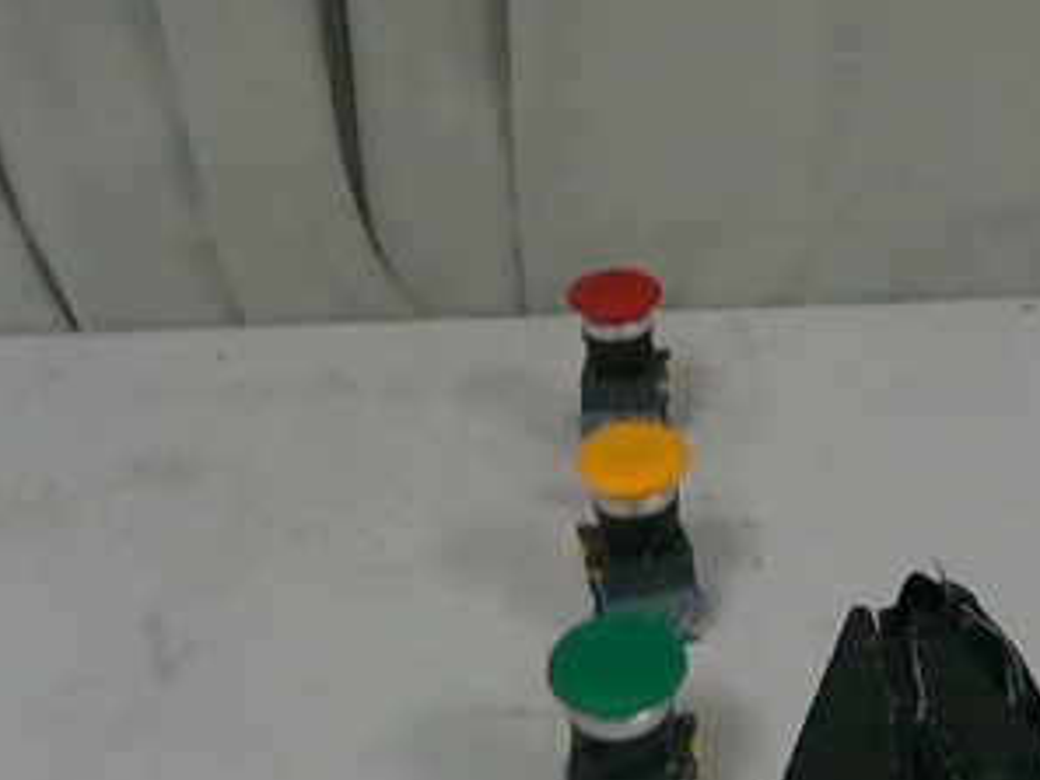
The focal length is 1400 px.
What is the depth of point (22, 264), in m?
0.671
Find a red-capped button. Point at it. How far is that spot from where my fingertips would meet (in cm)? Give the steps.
Where the fingertips would meet: pixel (834, 634), depth ~ 10.0 cm
Red-capped button: pixel (607, 295), depth ~ 56.6 cm
Forward = object depth - fingertip depth = 56.6 - 10.0 = 46.6 cm
Right of the fingertips ~ -5.5 cm
Down from the fingertips ~ -3.3 cm
Total distance = sqrt(forward**2 + right**2 + down**2) = sqrt(46.6**2 + (-5.5)**2 + (-3.3)**2) = 47.0 cm
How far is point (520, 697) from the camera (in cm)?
47.5
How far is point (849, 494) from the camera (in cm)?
56.9
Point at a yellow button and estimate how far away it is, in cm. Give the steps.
Location: (632, 459)
Opposite edges: (579, 461), (688, 461)
Apparent size = 688 - 579 = 109 px
Real size ~ 3.6 cm
Distance = focal length * real size / apparent size = 1400 * 3.6 / 109 = 46.2 cm
